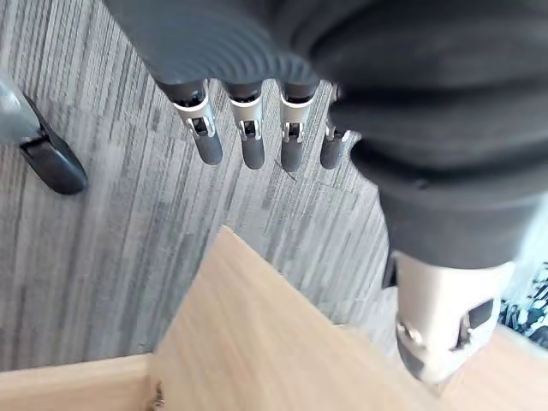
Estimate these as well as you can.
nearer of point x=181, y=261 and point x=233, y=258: Point x=233, y=258.
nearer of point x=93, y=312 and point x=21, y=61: Point x=21, y=61.
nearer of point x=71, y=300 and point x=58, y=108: Point x=58, y=108.
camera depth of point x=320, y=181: 86 centimetres.
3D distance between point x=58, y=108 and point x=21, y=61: 8 centimetres.
